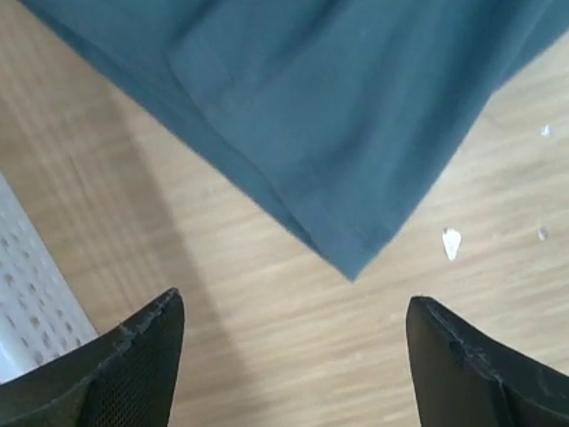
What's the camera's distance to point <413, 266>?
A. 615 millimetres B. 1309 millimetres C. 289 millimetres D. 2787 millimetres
C. 289 millimetres
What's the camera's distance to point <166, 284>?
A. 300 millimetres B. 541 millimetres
A. 300 millimetres
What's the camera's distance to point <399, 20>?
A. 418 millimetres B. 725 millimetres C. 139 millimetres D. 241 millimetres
D. 241 millimetres
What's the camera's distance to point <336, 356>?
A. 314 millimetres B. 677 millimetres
A. 314 millimetres
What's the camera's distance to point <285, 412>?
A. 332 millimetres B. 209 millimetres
A. 332 millimetres
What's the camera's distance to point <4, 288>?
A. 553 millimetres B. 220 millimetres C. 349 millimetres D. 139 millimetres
B. 220 millimetres
